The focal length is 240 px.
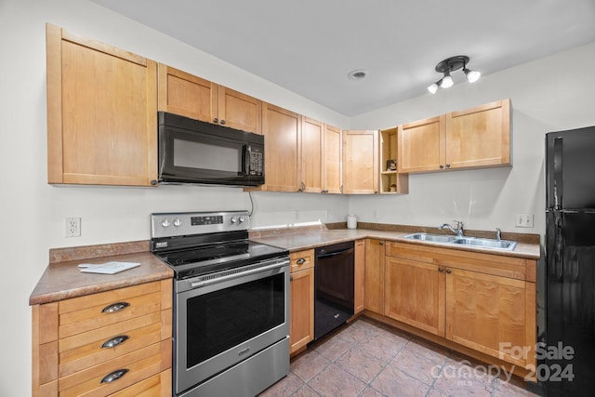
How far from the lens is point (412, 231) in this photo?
9.80 feet

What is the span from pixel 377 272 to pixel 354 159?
4.63 ft

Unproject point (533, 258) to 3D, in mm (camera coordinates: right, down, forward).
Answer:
(1671, 428, 1716)

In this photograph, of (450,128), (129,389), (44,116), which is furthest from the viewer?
(450,128)

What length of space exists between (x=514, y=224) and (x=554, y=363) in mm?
1176

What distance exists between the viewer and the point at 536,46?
200 cm

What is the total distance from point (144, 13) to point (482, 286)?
3255 millimetres

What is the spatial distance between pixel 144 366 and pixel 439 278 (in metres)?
2.27

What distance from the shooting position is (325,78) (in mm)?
2547

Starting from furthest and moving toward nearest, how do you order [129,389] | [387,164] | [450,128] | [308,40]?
[387,164]
[450,128]
[308,40]
[129,389]

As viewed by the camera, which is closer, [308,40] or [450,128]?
[308,40]

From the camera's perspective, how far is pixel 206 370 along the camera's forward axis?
4.64 feet

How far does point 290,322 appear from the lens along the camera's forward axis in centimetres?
193

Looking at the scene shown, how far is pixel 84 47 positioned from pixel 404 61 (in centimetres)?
238

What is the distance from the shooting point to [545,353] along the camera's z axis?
1.69 metres

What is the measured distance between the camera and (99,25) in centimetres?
162

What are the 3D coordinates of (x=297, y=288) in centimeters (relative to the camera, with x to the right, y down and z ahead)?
(0, 75, 201)

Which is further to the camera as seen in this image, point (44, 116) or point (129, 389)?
point (44, 116)

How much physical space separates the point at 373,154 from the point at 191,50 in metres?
2.23

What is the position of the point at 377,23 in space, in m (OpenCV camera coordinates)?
(0.58, -1.26, 1.75)

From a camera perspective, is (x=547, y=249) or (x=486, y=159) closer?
(x=547, y=249)

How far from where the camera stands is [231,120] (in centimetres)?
198

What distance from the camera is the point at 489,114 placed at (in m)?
2.20
